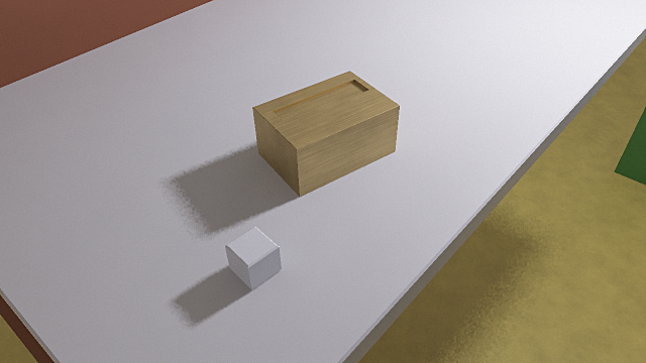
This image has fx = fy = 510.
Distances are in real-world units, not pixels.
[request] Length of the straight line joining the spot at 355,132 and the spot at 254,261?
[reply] 15.6 cm
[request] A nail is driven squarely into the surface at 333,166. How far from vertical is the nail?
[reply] 90°
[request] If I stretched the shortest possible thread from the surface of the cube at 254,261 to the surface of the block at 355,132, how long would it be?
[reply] 6.9 cm
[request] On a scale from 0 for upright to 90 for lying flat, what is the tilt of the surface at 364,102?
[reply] 90°
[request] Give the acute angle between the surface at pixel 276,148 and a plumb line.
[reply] 0°
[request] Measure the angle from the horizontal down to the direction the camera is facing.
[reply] 42°
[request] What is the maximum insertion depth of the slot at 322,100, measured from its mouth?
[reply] 0.3 cm
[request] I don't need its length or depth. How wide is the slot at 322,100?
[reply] 2.4 cm
